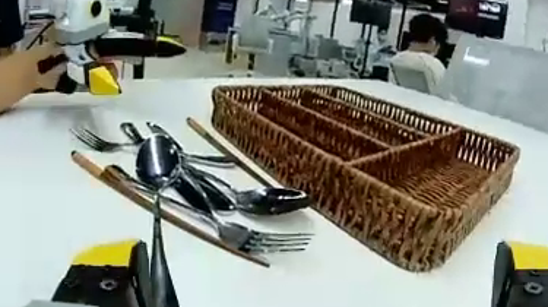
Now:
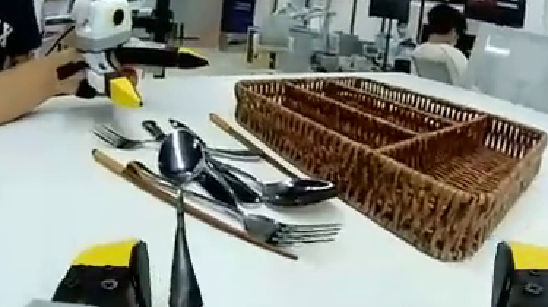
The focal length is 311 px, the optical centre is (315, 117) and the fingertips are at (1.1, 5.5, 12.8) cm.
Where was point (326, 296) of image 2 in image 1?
[298, 302]
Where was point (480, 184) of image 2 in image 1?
[450, 197]
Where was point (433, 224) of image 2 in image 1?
[401, 235]
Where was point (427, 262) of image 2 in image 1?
[396, 272]
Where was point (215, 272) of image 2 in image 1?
[191, 278]
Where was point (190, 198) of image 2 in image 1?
[167, 204]
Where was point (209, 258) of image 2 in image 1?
[185, 263]
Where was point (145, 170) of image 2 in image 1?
[123, 174]
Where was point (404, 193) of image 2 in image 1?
[373, 205]
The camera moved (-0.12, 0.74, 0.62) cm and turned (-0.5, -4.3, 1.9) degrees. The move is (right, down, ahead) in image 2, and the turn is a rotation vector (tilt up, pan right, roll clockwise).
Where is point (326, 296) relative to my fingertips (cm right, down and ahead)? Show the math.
Match in image 1: (298, 302)
Lens distortion: too large to triangulate
Depth ~ 15.7 cm
Right of the camera ~ 0.6 cm
Down from the camera ~ 10.2 cm
Offset = (right, down, depth) - fingertips = (0.6, 10.2, 15.7) - (1.1, 5.5, 12.8) = (-0.5, 4.7, 2.9) cm
Is that point where the fingertips would close? no
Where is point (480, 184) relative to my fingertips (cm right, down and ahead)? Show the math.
Match in image 1: (450, 197)
Lens distortion: too large to triangulate
Depth ~ 28.4 cm
Right of the camera ~ 17.0 cm
Down from the camera ~ 7.0 cm
Offset = (right, down, depth) - fingertips = (17.0, 7.0, 28.4) - (1.1, 5.5, 12.8) = (15.9, 1.5, 15.6) cm
Is that point where the fingertips would close? no
